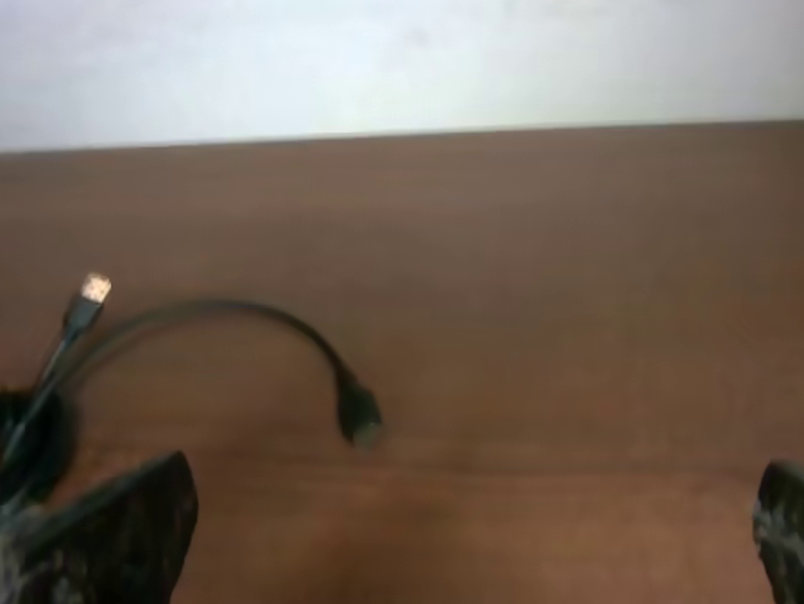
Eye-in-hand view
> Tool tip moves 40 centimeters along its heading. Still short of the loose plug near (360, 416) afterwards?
No
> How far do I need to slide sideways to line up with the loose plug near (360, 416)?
Left by 6.5 centimeters
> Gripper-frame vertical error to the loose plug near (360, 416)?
Down by 12.6 centimeters
